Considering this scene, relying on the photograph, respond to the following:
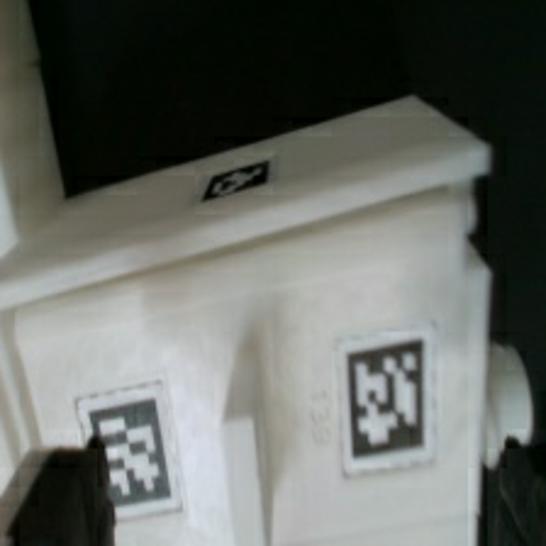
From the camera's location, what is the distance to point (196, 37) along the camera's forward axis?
0.461 feet

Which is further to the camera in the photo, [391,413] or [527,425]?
[527,425]

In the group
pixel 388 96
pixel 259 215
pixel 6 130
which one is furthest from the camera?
pixel 388 96

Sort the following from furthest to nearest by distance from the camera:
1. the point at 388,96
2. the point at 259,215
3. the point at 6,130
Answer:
the point at 388,96
the point at 6,130
the point at 259,215

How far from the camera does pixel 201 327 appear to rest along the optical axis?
102 millimetres

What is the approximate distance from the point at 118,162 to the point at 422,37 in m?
0.12

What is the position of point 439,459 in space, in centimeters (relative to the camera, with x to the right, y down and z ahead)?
(4.6, 3.0, 10.9)

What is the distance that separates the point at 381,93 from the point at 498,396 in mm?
71

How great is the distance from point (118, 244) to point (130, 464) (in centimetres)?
3.8

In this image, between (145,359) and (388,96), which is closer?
(145,359)

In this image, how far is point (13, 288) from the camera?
101 millimetres

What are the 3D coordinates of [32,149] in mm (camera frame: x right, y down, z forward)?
(-85, -23, 135)

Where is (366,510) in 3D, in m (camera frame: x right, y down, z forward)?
(0.026, 0.040, 0.113)

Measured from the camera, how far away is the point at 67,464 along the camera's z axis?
0.07m

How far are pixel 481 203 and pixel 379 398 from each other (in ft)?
0.25

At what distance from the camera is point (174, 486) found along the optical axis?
11.3cm

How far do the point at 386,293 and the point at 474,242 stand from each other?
0.249ft

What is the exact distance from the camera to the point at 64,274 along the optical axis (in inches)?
3.86

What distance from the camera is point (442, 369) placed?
10.3 centimetres

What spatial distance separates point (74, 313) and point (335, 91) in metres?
0.10

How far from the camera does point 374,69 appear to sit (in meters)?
0.14

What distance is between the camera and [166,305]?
101 millimetres

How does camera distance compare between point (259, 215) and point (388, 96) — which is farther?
point (388, 96)
